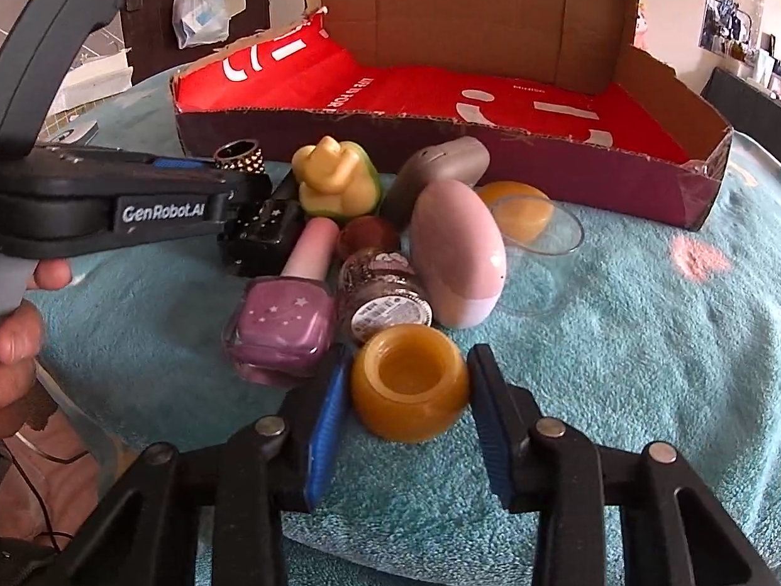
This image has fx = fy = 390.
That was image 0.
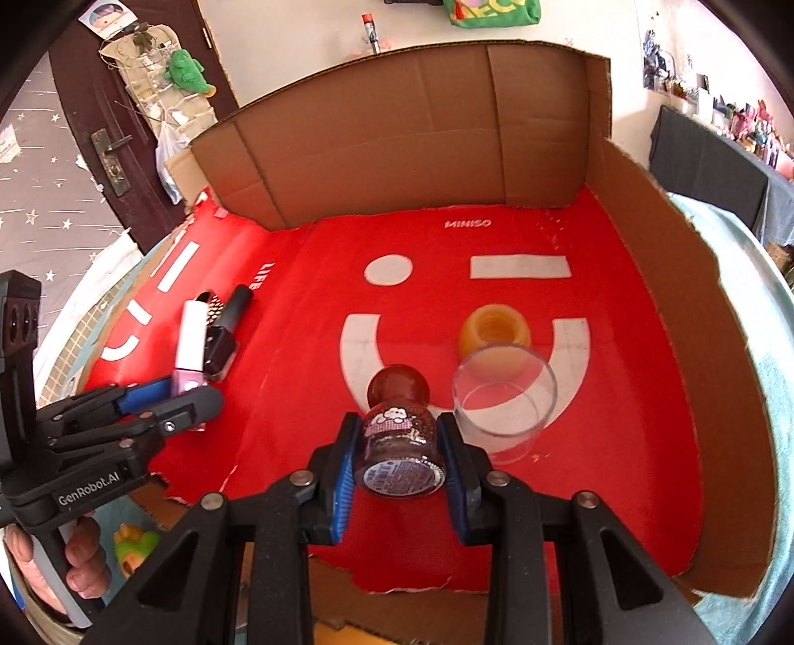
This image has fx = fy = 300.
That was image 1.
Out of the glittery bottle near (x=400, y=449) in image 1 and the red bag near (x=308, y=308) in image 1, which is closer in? That's the glittery bottle.
